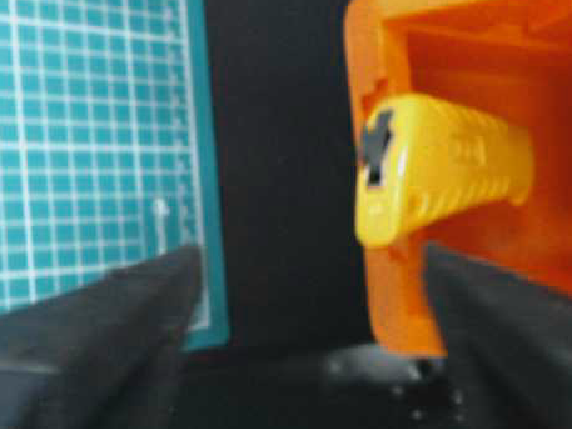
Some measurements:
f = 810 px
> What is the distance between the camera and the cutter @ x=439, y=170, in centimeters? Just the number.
21.5
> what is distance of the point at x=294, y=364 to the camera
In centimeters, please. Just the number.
38.5
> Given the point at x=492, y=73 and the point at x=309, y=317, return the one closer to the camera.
point at x=492, y=73
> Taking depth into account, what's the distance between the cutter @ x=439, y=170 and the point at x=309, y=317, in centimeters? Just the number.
18.9
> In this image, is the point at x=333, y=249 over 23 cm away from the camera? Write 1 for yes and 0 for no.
1
